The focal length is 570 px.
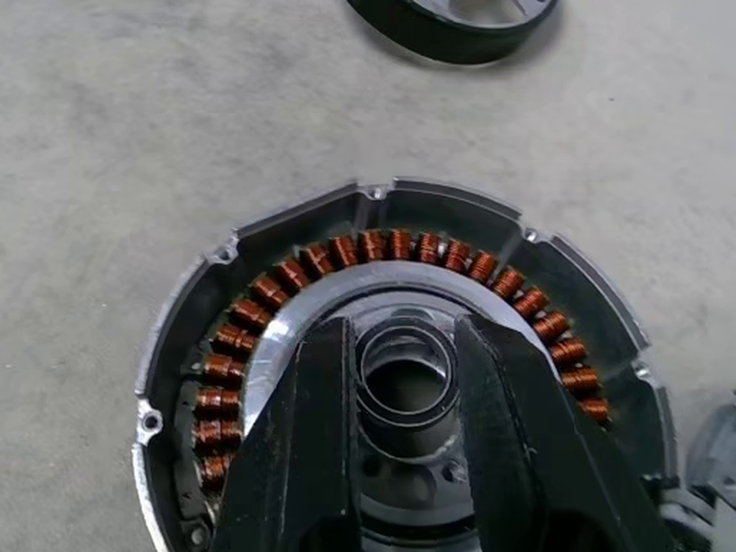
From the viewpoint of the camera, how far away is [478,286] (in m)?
0.12

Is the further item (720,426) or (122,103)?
(122,103)

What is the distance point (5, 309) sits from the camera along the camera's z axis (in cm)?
11.7

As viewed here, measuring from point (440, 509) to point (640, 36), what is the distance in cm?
17.9

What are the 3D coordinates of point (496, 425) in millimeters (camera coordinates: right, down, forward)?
(16, 19, 71)

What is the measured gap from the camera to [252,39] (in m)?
0.17

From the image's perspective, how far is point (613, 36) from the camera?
0.643ft

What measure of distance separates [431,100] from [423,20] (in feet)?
0.07

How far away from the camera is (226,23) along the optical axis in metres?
0.17

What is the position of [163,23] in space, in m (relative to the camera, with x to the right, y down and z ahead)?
(-0.060, -0.075, 0.163)

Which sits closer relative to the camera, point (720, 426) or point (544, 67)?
point (720, 426)

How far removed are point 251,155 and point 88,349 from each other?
2.48 inches

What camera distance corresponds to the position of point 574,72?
0.18 m

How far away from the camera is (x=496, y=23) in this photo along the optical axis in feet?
0.62

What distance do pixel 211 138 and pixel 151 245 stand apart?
1.39 inches

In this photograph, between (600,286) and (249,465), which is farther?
(600,286)

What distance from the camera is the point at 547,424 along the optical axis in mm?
66
